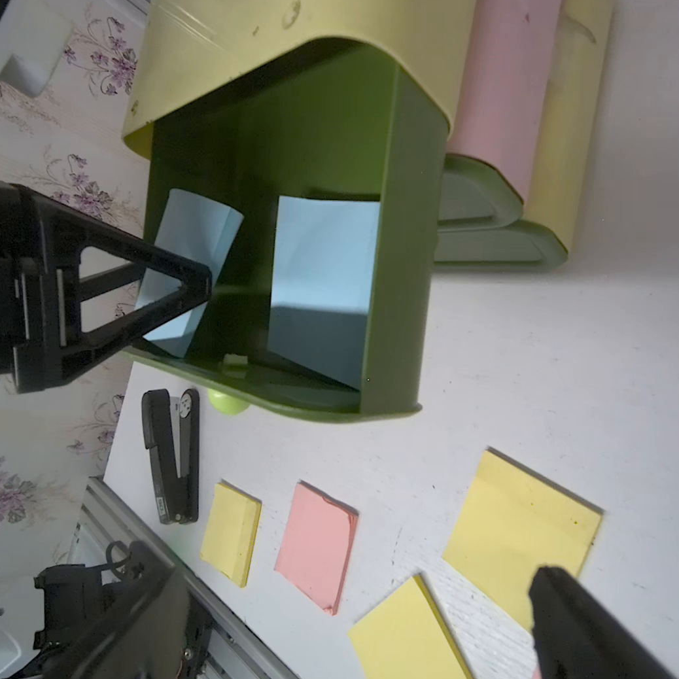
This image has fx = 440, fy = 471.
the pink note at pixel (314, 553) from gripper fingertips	31.0 cm
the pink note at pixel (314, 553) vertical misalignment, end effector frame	down: 23.5 cm
